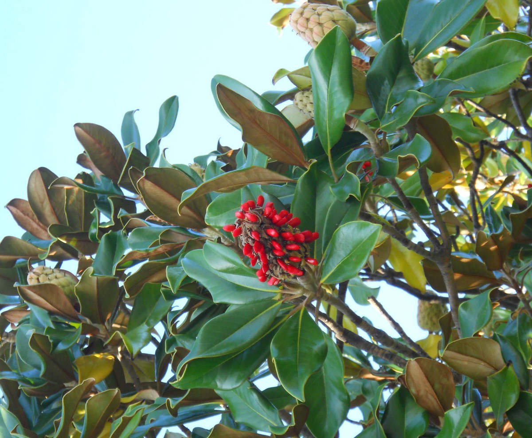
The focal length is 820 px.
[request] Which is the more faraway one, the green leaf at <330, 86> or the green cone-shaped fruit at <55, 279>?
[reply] the green cone-shaped fruit
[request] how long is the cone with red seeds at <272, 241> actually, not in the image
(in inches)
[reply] 3.8 inches
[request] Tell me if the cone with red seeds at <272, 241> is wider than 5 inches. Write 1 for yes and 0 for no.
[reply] 0
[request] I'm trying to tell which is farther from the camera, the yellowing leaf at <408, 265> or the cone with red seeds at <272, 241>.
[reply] the yellowing leaf
